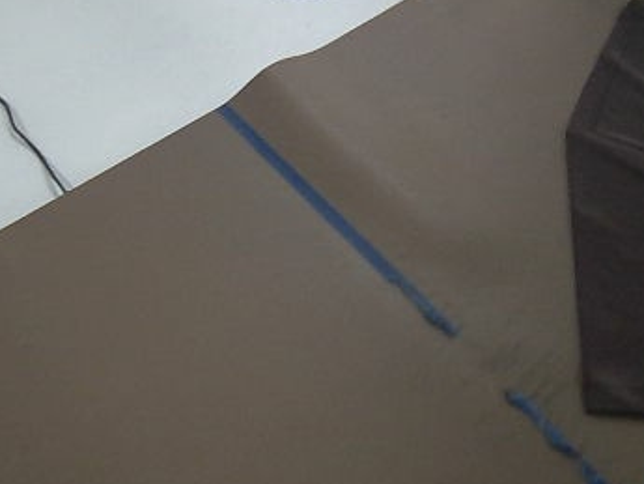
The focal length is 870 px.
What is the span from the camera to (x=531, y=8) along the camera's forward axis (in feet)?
2.366

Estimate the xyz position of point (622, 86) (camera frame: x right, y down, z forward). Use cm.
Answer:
(22.4, -11.5, 66.7)

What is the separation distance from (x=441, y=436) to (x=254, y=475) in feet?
0.363

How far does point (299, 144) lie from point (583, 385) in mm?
261

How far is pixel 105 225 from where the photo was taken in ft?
1.962

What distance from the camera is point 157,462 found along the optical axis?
1.623 ft

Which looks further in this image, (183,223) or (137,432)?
(183,223)

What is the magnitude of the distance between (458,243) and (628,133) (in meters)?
0.161

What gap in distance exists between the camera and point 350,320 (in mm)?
550

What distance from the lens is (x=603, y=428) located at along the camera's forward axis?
0.504m

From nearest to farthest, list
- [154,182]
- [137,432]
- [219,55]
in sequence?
[137,432]
[154,182]
[219,55]

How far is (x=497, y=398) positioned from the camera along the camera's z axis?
516 millimetres

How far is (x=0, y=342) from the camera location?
54.4cm

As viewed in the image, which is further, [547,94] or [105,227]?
[547,94]

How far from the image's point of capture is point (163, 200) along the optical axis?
2.000 feet

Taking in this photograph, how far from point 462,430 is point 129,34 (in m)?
0.559

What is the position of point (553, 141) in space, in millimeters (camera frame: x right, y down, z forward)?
(165, -72, 636)

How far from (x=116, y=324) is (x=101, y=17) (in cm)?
45.1

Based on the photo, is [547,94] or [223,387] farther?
[547,94]

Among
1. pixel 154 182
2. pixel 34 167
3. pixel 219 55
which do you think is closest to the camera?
pixel 154 182

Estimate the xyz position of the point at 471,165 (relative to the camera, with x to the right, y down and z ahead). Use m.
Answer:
(0.105, -0.054, 0.624)

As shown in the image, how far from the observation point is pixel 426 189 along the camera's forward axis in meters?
0.612

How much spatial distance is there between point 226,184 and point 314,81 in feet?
0.389
